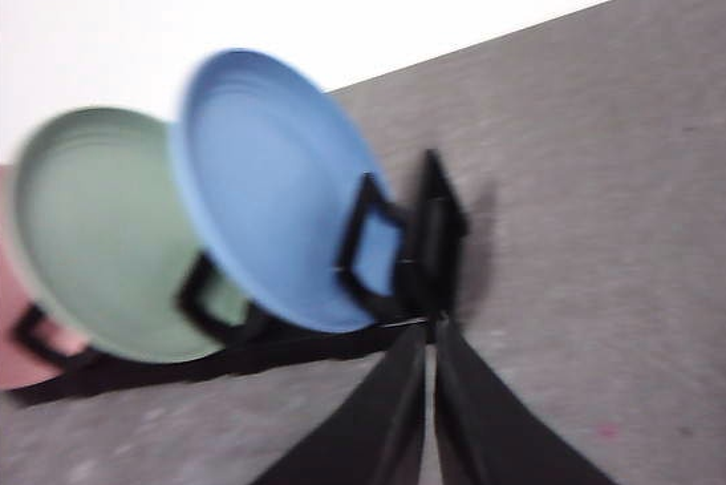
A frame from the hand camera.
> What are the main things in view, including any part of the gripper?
pink, green and blue plates, black rack, dark gripper fingers
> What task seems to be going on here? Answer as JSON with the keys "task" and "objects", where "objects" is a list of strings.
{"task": "placing plates in a rack or taking them out", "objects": ["plates", "black rack"]}
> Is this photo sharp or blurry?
Blurry
> How deep is the blue plate at [272, 182] relative to the fingertips, in the gripper's pointing direction in cm?
28 cm
